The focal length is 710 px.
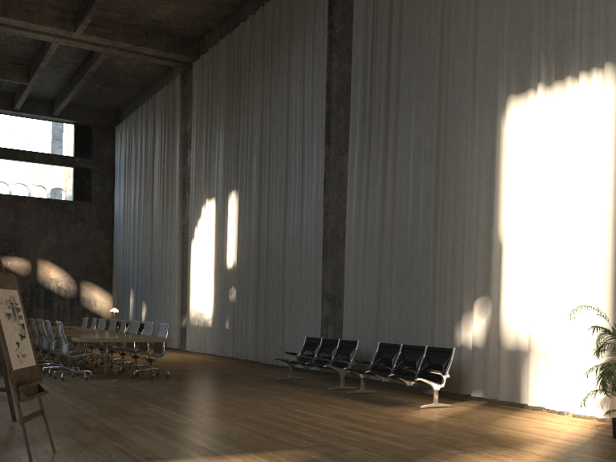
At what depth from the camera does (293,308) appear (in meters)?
15.5

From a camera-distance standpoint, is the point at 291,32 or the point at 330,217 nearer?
the point at 330,217

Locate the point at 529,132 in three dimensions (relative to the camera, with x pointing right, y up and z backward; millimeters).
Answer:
(3060, 1332, -10046)

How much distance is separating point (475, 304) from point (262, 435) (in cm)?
469

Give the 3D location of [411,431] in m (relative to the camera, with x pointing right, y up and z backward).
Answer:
(1.14, -2.19, -7.56)

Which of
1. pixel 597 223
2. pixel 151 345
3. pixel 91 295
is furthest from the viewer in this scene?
pixel 91 295

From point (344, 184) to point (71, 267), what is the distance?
17788 millimetres

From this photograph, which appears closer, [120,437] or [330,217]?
[120,437]

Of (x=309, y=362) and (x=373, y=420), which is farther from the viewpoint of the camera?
(x=309, y=362)

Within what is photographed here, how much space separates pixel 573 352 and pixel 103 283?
77.2 feet

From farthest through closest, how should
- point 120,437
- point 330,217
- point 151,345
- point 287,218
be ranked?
point 151,345
point 287,218
point 330,217
point 120,437

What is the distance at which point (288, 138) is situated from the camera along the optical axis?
16304mm

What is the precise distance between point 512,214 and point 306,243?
5827mm

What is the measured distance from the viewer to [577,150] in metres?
9.27

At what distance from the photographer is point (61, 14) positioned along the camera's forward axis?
65.9 feet

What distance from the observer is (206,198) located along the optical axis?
67.1 ft

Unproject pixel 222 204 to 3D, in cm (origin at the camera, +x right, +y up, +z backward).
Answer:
(-228, 69, -1916)

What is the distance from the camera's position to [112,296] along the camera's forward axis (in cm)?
2930

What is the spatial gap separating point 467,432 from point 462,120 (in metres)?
5.40

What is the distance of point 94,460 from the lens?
18.4 feet

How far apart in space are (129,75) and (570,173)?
19.1m

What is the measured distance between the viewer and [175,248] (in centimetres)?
2237

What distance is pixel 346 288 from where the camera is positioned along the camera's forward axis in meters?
13.7
